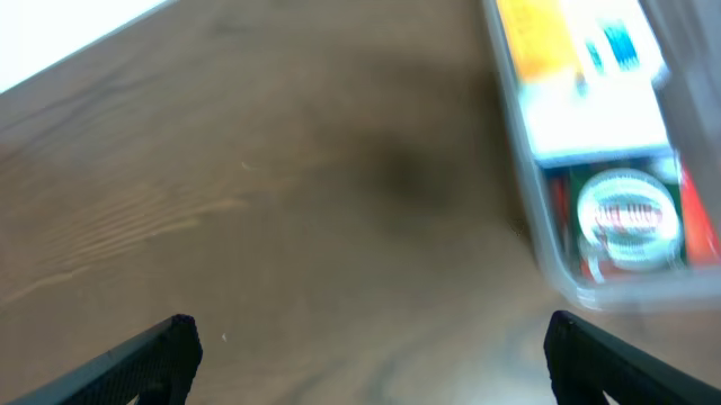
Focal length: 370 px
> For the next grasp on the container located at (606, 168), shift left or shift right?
Right, that's it.
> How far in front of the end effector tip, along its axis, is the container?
The container is 18.0 cm ahead.
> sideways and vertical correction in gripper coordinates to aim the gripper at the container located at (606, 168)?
It's 17.9 cm to the right and 2.1 cm down in the gripper's frame.
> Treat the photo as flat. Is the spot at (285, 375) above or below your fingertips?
In the photo, the spot at (285, 375) is below the fingertips.
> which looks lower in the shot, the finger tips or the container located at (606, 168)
The finger tips are lower in the shot.
